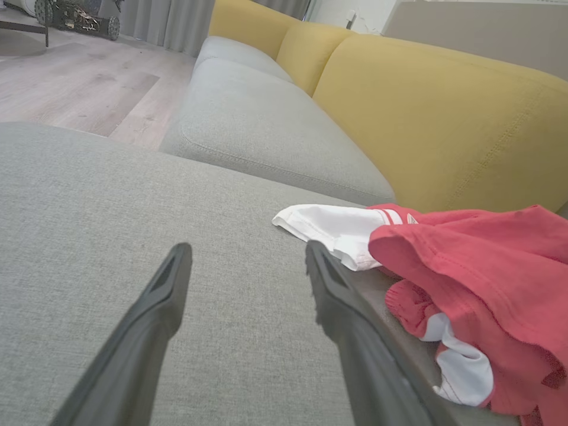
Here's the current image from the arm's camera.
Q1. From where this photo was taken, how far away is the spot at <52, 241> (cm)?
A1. It's 19.8 cm away.

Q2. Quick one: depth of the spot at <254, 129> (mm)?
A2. It's about 652 mm away.

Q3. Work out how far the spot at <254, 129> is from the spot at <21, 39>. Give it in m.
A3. 2.192 m

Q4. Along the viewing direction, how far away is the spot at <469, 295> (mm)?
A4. Depth: 211 mm.

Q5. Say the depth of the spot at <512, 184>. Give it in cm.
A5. Somewhere near 64.6 cm.

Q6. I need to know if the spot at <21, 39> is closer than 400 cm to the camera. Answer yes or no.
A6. Yes

